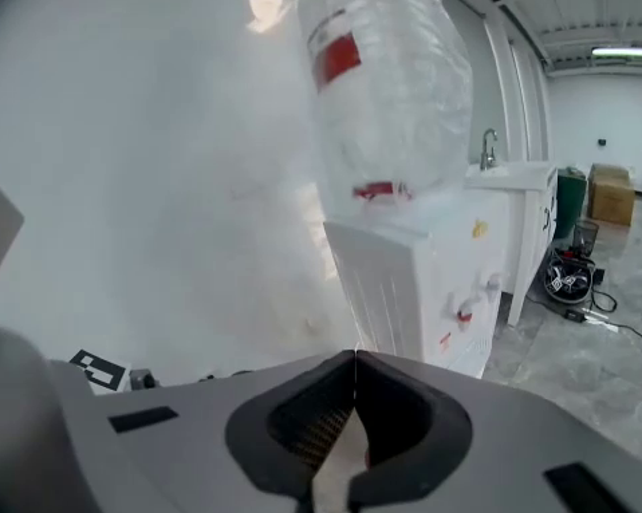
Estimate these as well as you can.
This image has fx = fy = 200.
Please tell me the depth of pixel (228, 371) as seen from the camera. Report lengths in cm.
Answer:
Roughly 70.5 cm.
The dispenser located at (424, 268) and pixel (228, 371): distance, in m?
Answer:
approx 0.801 m
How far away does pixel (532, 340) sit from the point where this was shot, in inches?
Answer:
It's roughly 24.3 in from the lens.
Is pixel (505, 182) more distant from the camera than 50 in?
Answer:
nope
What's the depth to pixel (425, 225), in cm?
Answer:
Maybe 23.5 cm.
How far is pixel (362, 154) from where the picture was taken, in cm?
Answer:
Approximately 28.0 cm.
